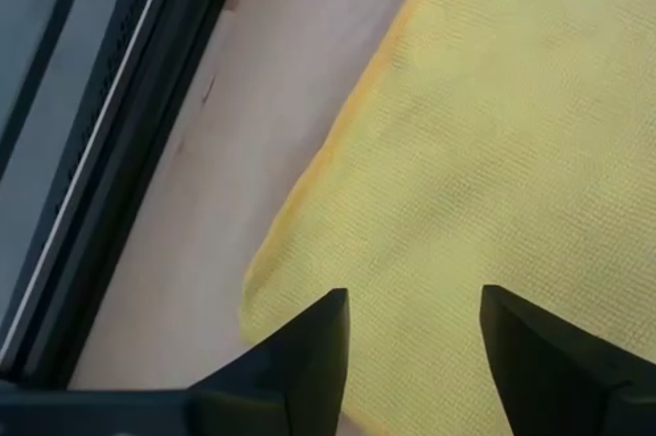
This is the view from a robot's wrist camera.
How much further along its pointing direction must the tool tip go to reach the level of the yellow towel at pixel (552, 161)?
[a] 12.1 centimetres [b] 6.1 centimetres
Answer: b
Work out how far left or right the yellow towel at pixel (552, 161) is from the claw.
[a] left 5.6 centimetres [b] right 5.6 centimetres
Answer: b
